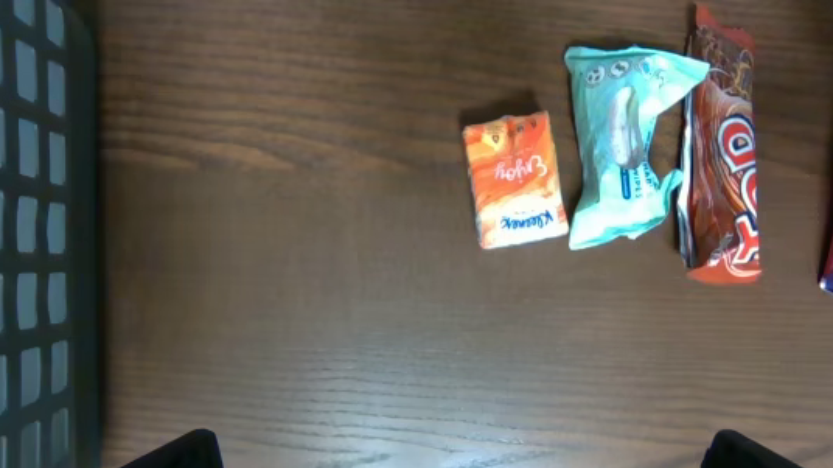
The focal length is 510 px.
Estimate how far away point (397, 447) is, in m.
0.326
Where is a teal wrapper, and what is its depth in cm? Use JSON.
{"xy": [634, 80], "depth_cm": 28.4}
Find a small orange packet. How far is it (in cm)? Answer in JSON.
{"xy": [507, 142], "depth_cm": 29.5}
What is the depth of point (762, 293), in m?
0.335
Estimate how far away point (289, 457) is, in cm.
32.3
